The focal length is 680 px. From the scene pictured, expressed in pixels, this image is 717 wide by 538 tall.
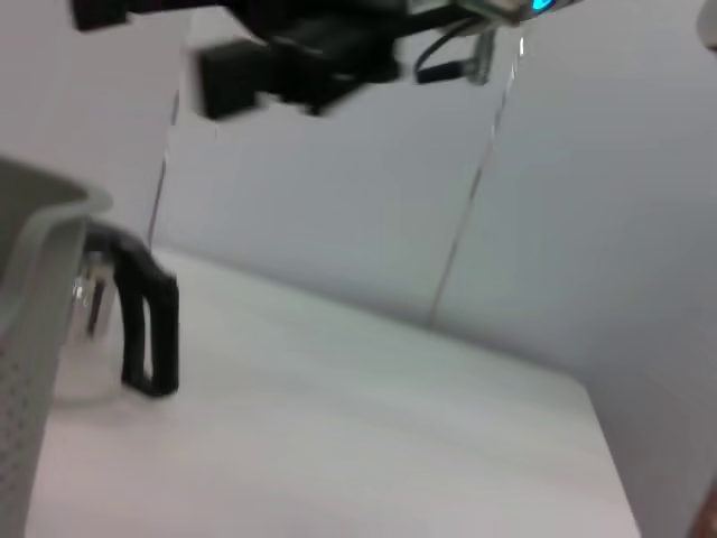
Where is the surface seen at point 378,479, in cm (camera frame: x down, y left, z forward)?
(15.0, -1.9, 50.1)

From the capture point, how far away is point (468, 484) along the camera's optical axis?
53.2cm

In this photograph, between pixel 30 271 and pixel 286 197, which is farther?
pixel 286 197

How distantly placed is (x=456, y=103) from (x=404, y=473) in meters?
0.488

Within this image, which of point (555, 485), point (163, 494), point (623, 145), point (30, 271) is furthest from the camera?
point (623, 145)

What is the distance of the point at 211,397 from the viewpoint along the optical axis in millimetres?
553

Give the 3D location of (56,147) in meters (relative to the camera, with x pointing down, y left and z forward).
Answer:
(-0.122, 0.283, 0.662)

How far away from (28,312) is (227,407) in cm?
30.3

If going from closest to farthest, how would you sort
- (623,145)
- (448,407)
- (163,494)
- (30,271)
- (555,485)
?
(30,271) → (163,494) → (555,485) → (448,407) → (623,145)

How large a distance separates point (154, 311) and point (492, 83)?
53.6 centimetres

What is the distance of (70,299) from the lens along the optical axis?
0.289m

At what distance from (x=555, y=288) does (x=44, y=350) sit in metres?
0.713

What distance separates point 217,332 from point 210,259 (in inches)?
9.65

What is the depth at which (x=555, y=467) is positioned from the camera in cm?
60.2

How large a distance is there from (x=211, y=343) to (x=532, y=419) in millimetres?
330

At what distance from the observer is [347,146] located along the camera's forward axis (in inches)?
33.86

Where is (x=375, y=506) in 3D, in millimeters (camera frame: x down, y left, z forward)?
(158, -16, 466)

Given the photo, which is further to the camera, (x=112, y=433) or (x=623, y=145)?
(x=623, y=145)

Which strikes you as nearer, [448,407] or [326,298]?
[448,407]

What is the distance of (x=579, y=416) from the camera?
73.9cm

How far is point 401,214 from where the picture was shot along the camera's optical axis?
874 millimetres

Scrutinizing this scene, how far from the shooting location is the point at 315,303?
0.859m

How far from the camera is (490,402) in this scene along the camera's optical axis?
0.705 metres
